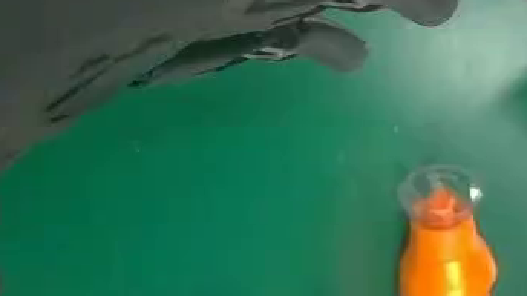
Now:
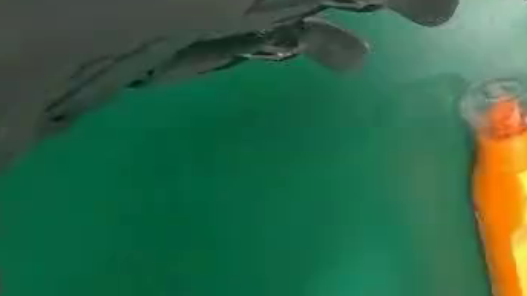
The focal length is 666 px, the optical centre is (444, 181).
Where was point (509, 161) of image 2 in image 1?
[438, 251]
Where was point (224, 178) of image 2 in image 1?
[156, 259]
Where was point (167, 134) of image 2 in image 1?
[107, 217]
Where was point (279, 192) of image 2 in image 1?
[208, 272]
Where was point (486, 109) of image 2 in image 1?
[423, 199]
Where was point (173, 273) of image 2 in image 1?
out of view
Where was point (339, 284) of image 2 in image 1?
out of view
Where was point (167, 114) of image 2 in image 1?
[110, 198]
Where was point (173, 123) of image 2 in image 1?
[114, 207]
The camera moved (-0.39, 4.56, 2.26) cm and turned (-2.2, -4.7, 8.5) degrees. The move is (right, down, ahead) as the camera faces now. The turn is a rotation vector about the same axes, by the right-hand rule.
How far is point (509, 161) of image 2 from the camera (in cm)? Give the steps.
In image 1: (438, 251)
Lens distortion: small
Without the rotation = (438, 251) rotated by (2.2, 4.7, -8.5) degrees = (501, 222)
Parallax in y = 222 - 161 = 61 px
Pixels from centre = 222 - 181 = 41 px
Depth = (focal length * move down - pixels from centre * move ahead) / parallax = (666 * 4.56 - 41 * 2.26) / 61 = (3036.96 - 92.66) / 61 = 2944.3 / 61 = 48.3 cm
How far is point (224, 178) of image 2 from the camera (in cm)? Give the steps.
In image 1: (156, 259)
Lens distortion: small
Without the rotation = (156, 259) rotated by (2.2, 4.7, -8.5) degrees = (232, 268)
Parallax in y = 268 - 178 = 90 px
Pixels from centre = 268 - 181 = 87 px
Depth = (focal length * move down - pixels from centre * move ahead) / parallax = (666 * 4.56 - 87 * 2.26) / 90 = (3036.96 - 196.62) / 90 = 2840.34 / 90 = 31.6 cm
